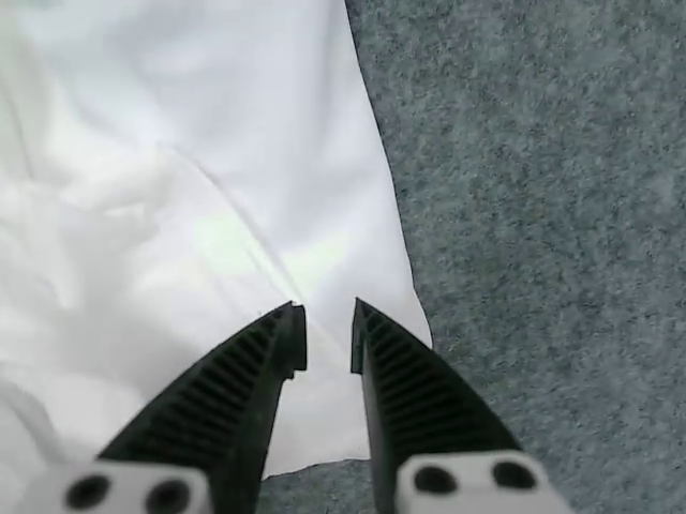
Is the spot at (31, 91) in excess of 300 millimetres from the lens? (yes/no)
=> No
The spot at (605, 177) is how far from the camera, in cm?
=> Depth: 18.7 centimetres.
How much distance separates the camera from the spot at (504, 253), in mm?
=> Looks like 191 millimetres.
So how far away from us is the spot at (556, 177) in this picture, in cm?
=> Estimated at 18.4 centimetres.
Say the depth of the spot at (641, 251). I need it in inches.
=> Roughly 8.0 inches.
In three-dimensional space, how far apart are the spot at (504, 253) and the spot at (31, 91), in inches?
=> That's roughly 6.6 inches.
